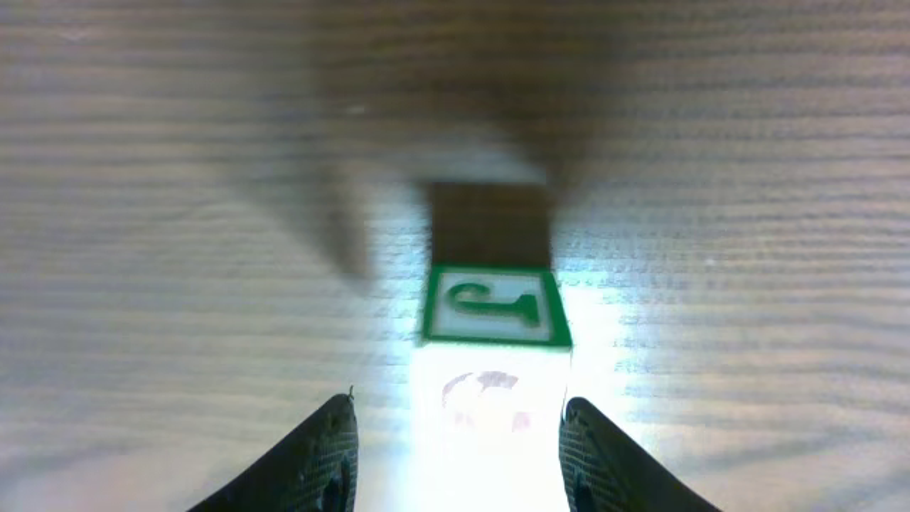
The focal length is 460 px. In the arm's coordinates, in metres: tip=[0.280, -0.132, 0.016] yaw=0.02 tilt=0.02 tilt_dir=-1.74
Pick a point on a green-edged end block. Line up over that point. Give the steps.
Green-edged end block: pixel (491, 305)
Going straight down, the gripper lands at: (454, 420)
Error right in the picture ≈ 0.007 m
Error up in the picture ≈ 0.021 m
Picture right, in the arm's axes = (cos(yaw), sin(yaw)) = (cos(0.02), sin(0.02)) = (1.000, 0.020)
Picture up, in the arm's axes = (-sin(yaw), cos(yaw)) = (-0.020, 1.000)
Move = error right × picture right + error up × picture up = 0.007 × (1.000, 0.020) + 0.021 × (-0.020, 1.000) = (0.007, 0.021) m
New position = tip + move = (0.280, -0.132) + (0.007, 0.021) = (0.287, -0.111) m
Distance to move = √(0.007² + 0.021²) = 0.022 m
Lined up before the move (within 0.02 m)? 0.022 ≥ 0.02, so no
